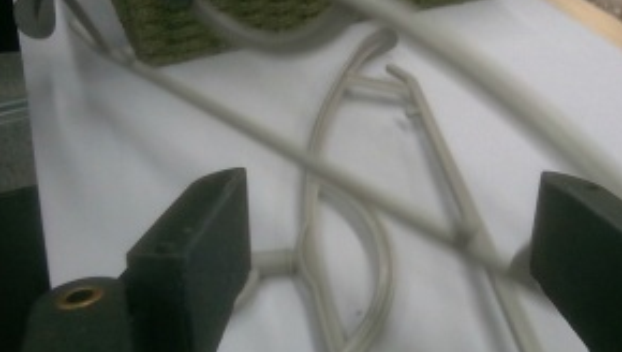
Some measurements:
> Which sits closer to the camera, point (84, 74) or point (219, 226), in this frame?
Should be point (219, 226).
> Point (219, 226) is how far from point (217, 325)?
Somewhere around 1.7 cm.
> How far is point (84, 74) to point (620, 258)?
It's about 37.0 cm.
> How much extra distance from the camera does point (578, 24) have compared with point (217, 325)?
About 36.0 cm further away.
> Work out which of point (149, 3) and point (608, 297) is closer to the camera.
Point (608, 297), it seems.
